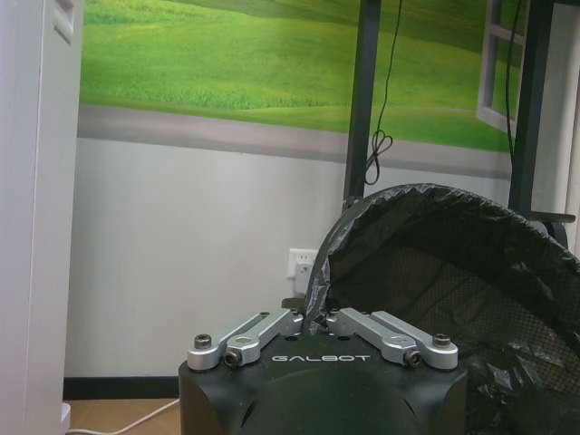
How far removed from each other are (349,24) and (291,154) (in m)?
0.413

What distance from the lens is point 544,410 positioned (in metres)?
0.242

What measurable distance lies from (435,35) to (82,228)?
45.22 inches

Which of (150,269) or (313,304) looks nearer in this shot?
(313,304)

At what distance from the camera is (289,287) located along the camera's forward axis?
1.032m

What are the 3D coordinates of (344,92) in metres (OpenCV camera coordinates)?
(0.154, -0.378, 1.025)

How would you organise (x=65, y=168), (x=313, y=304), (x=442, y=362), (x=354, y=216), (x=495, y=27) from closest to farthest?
(x=442, y=362) < (x=313, y=304) < (x=354, y=216) < (x=65, y=168) < (x=495, y=27)

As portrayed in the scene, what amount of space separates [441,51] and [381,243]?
1.049 meters

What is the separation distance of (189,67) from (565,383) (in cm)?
98.9

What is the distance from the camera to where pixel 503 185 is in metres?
1.144

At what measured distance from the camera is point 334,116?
102.5 cm

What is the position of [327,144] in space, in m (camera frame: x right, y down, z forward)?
(0.104, -0.228, 1.026)

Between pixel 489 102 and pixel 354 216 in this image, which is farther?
pixel 489 102

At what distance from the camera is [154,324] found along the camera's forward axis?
3.187 feet

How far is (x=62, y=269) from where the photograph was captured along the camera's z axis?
2.153 ft

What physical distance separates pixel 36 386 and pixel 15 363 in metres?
0.101

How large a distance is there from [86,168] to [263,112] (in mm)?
485

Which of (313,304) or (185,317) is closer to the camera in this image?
(313,304)

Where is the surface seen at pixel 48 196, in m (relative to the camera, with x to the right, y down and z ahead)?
(-0.399, -0.046, 0.579)

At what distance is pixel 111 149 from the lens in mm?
921

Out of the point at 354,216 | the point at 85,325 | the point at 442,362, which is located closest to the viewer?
the point at 442,362

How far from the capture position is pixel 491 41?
3.613ft

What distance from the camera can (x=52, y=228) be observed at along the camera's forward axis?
60.4cm
